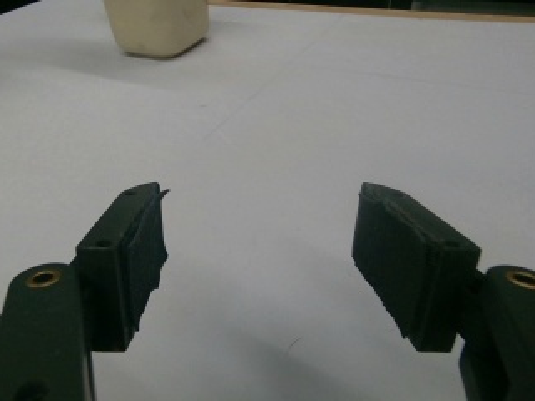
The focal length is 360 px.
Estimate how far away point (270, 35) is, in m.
0.374
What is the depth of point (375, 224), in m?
0.089
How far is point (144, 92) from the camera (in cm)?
30.0
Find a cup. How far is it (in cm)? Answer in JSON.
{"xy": [156, 25], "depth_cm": 32.5}
